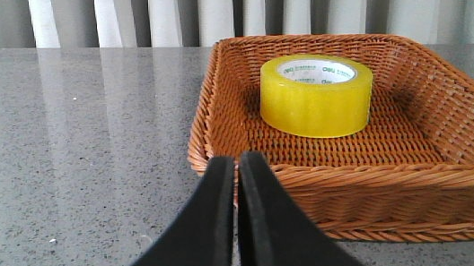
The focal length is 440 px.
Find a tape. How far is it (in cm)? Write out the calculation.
Location: (316, 95)
Edges: (260, 92), (370, 99)
Size in the image = √((370 - 260)² + (99 - 92)²) = 110 px
Physical size ≈ 10.8 cm
Depth = focal length × physical size / size in the image = 440 × 10.8 / 110 = 43.2 cm
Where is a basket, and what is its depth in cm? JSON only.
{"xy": [435, 169], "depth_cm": 25.9}
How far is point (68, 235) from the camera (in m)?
0.31
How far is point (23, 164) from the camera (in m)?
0.41
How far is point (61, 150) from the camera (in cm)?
42.9
